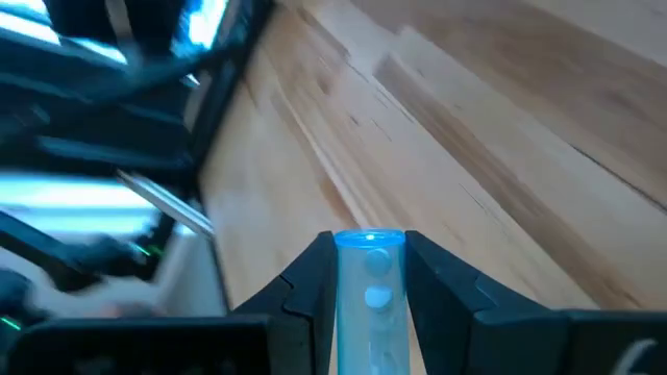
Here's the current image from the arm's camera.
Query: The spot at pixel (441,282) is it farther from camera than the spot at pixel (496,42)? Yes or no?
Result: No.
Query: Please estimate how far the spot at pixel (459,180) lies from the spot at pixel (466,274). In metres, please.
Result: 0.14 m.
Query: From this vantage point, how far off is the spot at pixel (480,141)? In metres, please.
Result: 0.19 m.
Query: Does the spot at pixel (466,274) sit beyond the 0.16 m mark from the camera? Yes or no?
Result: No.
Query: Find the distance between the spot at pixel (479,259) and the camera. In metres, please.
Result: 0.19 m.
